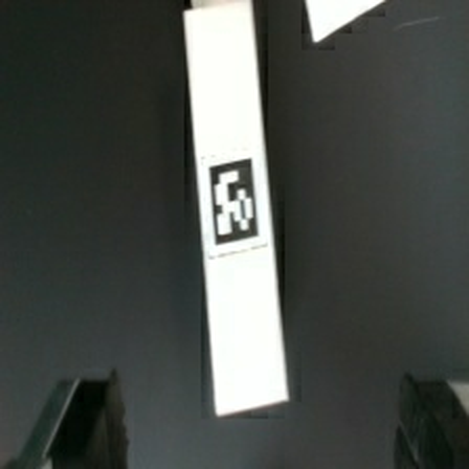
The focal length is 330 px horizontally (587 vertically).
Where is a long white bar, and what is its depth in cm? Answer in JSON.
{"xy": [243, 304], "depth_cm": 14.3}
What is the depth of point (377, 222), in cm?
17.5
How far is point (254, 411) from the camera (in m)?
0.171
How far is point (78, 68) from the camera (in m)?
0.177
